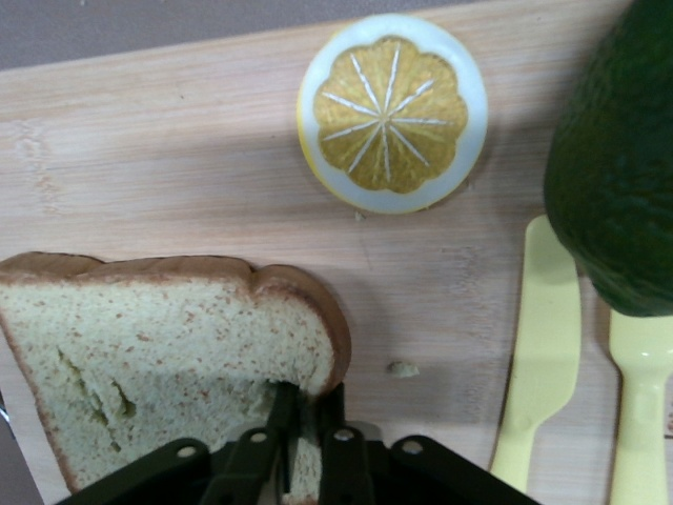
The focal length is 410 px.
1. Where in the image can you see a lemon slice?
390,113
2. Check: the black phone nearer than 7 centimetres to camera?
Not in this picture
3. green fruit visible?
Yes
